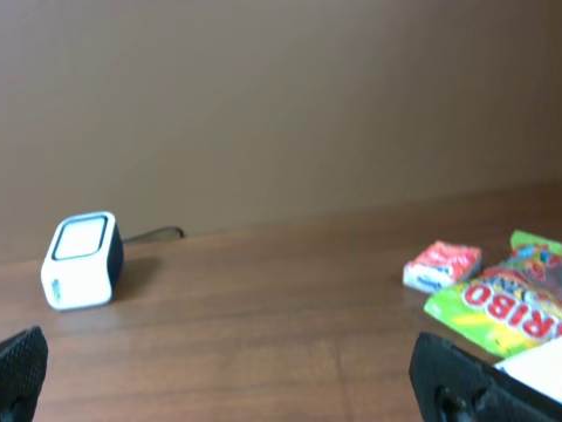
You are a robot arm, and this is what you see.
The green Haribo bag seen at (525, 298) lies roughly 36 cm from the fingertips.
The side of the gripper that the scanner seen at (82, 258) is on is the left.
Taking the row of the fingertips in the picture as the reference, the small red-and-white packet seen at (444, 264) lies above it.
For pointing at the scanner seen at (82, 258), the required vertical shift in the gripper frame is down.
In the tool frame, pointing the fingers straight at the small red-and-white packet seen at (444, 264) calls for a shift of 23 cm right and 15 cm down.
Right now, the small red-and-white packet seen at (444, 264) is 40 cm from the gripper tips.
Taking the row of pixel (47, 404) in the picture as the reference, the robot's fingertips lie above it.
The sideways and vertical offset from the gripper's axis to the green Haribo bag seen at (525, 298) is 26 cm right and 14 cm down.
